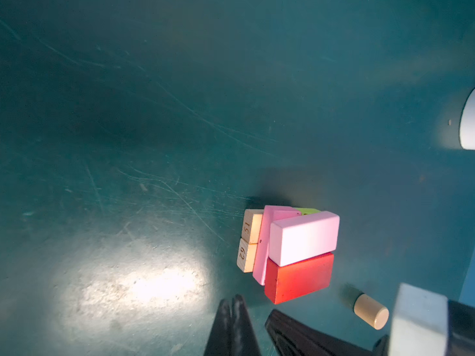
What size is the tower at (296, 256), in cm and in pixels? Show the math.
Physical size ≈ 7.9 cm
Edges: (238, 249), (333, 261)
Size in pixels = sqrt((333 - 238)^2 + (261 - 249)^2) = 96 px
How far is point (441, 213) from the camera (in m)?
0.36
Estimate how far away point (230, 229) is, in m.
0.19
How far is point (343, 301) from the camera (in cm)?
28.6
